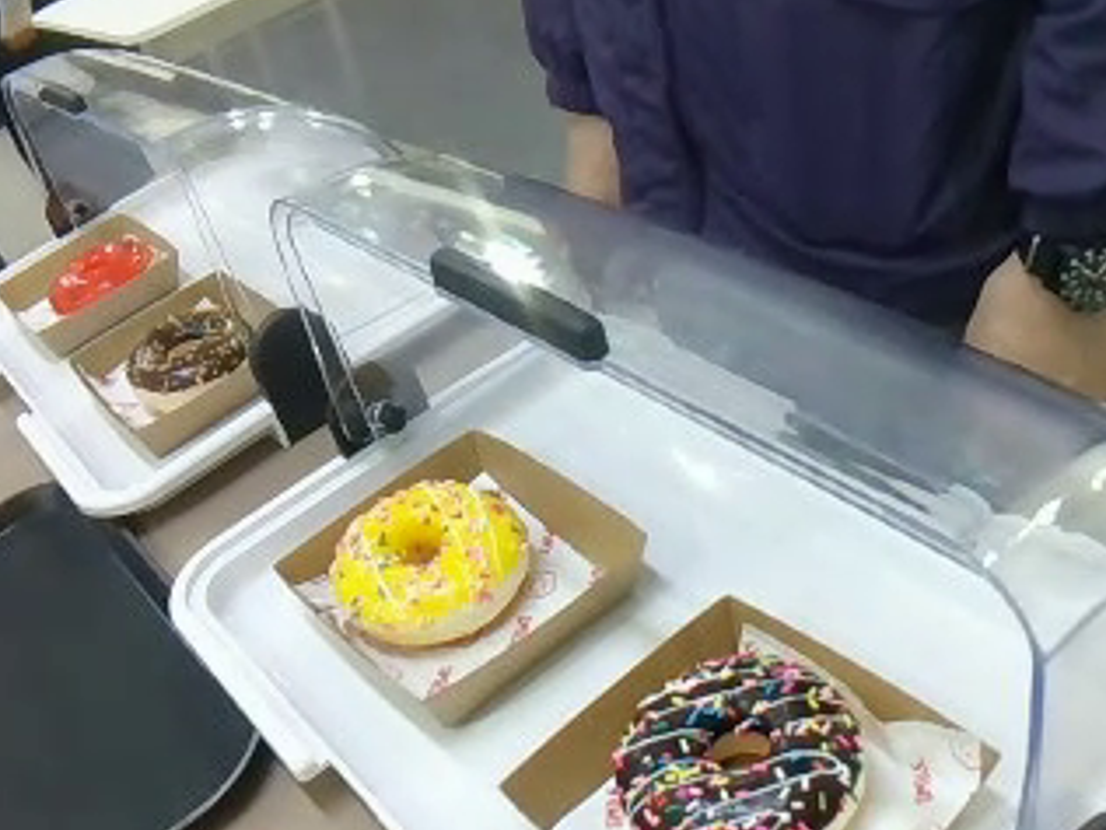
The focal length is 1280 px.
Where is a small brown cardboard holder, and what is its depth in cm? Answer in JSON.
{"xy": [467, 674], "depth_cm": 54.4}
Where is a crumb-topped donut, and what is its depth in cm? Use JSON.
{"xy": [736, 761], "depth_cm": 45.8}
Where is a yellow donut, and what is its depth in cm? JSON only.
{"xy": [428, 569], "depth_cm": 56.6}
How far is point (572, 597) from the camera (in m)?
0.552
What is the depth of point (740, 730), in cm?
46.6
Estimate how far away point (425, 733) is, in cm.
55.6
